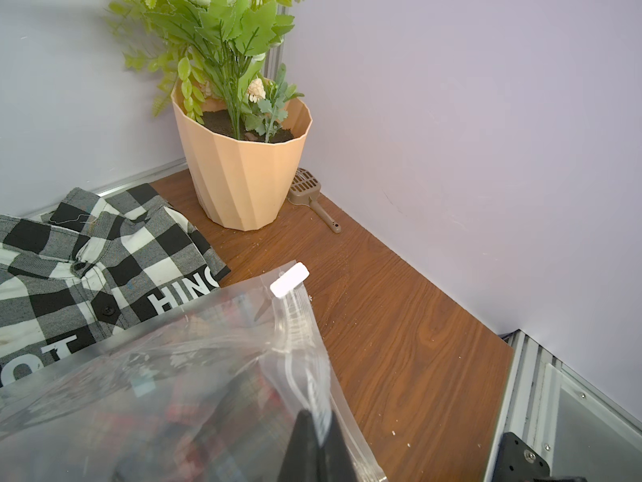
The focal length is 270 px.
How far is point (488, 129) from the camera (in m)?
0.395
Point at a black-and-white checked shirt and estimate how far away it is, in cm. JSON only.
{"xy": [65, 283], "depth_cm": 34.1}
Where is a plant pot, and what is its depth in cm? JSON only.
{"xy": [244, 175], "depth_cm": 37.9}
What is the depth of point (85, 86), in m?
0.365
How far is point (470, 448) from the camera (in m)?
0.383
